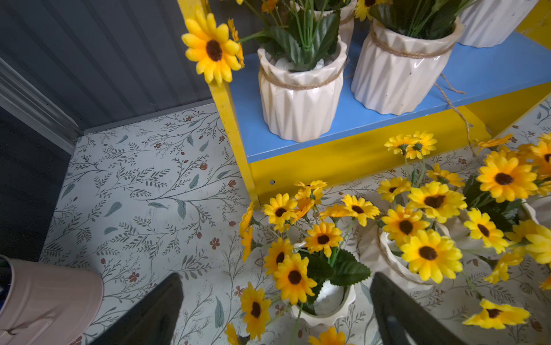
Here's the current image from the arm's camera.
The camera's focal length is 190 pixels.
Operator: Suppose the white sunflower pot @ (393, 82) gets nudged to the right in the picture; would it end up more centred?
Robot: no
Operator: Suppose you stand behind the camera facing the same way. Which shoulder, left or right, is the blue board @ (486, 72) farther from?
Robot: left
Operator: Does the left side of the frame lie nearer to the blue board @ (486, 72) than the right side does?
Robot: no
